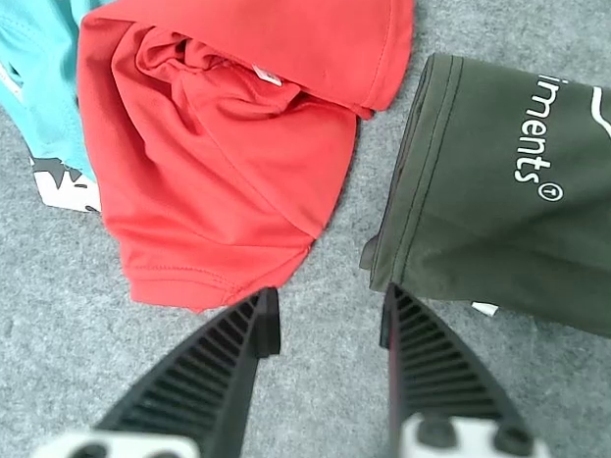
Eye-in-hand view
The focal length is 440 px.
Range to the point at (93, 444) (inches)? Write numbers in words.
Three inches.
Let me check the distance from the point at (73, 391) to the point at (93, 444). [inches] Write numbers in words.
Ten inches.
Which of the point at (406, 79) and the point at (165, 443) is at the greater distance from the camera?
The point at (406, 79).
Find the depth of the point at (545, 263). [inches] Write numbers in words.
Ten inches.
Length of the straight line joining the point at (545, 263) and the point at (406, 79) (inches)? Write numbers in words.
Six inches.
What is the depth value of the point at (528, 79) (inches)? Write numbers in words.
Eleven inches.
